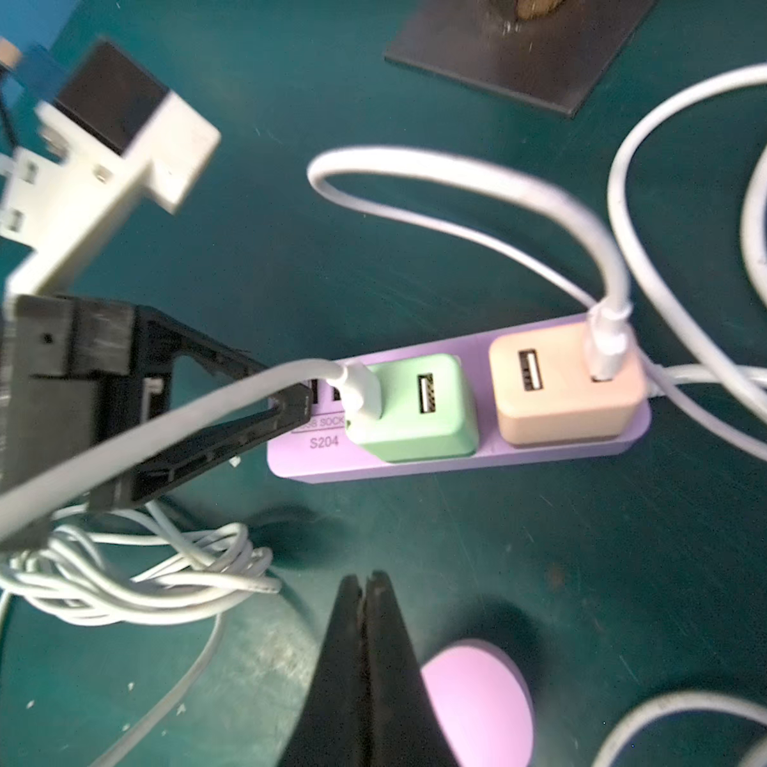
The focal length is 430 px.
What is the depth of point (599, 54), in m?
0.242
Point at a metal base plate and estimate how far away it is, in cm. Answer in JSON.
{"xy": [541, 62], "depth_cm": 25.4}
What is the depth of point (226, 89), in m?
0.361
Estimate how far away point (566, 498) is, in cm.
18.3
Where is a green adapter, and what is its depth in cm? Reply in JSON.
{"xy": [426, 427], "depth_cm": 13.8}
